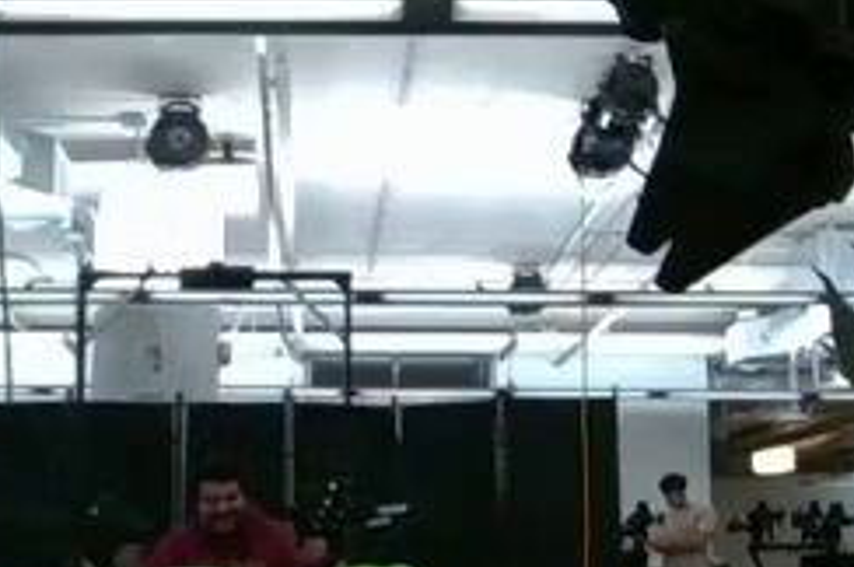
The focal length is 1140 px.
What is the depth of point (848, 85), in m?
0.434
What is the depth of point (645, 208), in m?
0.426
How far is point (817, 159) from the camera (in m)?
0.516
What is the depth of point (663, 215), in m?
0.423
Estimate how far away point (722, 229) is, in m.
0.477
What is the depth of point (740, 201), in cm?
47.7
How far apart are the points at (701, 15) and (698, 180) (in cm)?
9.5
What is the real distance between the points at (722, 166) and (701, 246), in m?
0.075
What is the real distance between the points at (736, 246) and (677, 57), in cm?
9.7
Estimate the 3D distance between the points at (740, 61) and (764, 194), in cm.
9.9
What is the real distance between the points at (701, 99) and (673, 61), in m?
0.017
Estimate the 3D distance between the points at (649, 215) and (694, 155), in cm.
2.6
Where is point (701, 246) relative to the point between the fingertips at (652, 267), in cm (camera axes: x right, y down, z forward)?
2.7, -1.2, 2.0
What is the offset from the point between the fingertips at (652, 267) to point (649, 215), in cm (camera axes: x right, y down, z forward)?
-1.2, -1.4, -3.3
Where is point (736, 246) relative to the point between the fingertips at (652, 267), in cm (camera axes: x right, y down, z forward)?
4.0, -1.1, 1.5
